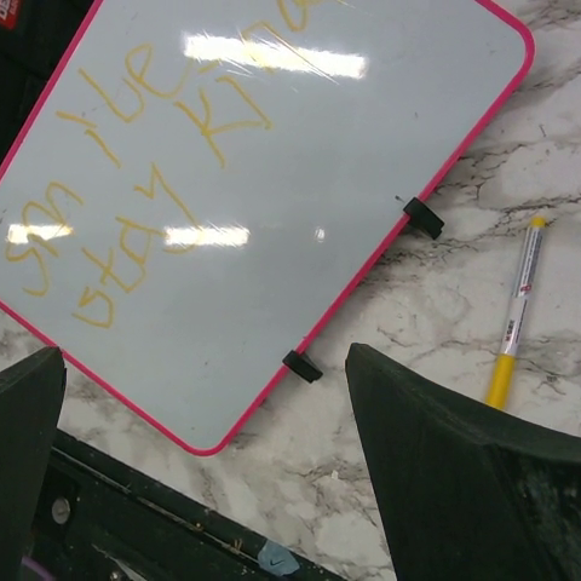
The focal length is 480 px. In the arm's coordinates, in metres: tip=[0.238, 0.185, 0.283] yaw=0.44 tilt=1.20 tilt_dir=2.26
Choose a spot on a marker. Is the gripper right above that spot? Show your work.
Marker: at (505, 362)
Going straight down, the gripper lands at: (407, 390)
Offset right in the image ≈ 0.069 m
Offset up in the image ≈ 0.016 m
Image right, in the arm's axes = (cos(yaw), sin(yaw)) = (cos(0.44), sin(0.44)) = (0.905, 0.426)
Image up, in the arm's axes = (-sin(yaw), cos(yaw)) = (-0.426, 0.905)
Move = offset right · image right + offset up · image up = 0.069 · (0.905, 0.426) + 0.016 · (-0.426, 0.905) = (0.056, 0.044) m
New position = tip + move = (0.238, 0.185) + (0.056, 0.044) = (0.294, 0.229) m
Distance to move = √(0.056² + 0.044²) = 0.071 m
Lined up (within 0.02 m)? 0.071 ≥ 0.02, so no
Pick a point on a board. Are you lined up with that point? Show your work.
Board: at (217, 160)
Going straight down, the gripper lands at: (407, 390)
Offset right in the image ≈ -0.101 m
Offset up in the image ≈ 0.179 m
Image right, in the arm's axes = (cos(yaw), sin(yaw)) = (cos(0.44), sin(0.44)) = (0.905, 0.426)
Image up, in the arm's axes = (-sin(yaw), cos(yaw)) = (-0.426, 0.905)
Move = offset right · image right + offset up · image up = -0.101 · (0.905, 0.426) + 0.179 · (-0.426, 0.905) = (-0.168, 0.119) m
New position = tip + move = (0.238, 0.185) + (-0.168, 0.119) = (0.070, 0.304) m
Distance to move = √((-0.168)² + 0.119²) = 0.206 m
Lined up (within 0.02 m)? 0.206 ≥ 0.02, so no
